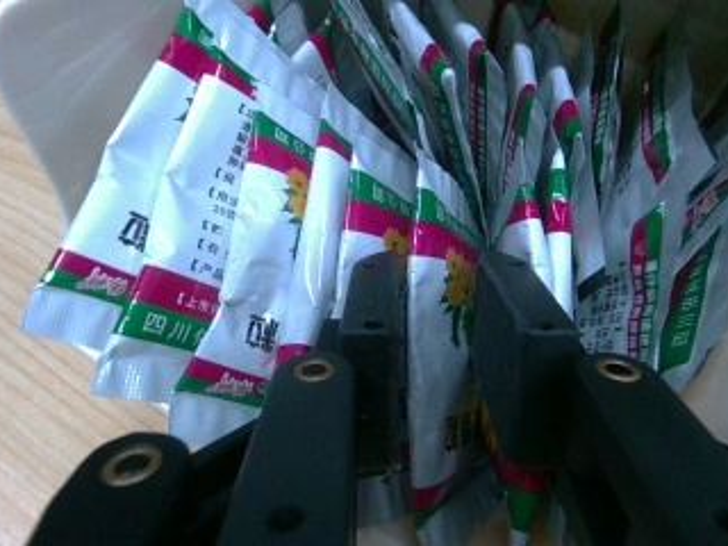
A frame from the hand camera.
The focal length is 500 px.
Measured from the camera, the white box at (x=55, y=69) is ten centimetres away.
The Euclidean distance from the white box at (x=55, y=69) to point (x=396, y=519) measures eleven centimetres.
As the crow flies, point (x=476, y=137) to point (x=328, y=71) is four centimetres.
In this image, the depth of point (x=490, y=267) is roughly nine centimetres.
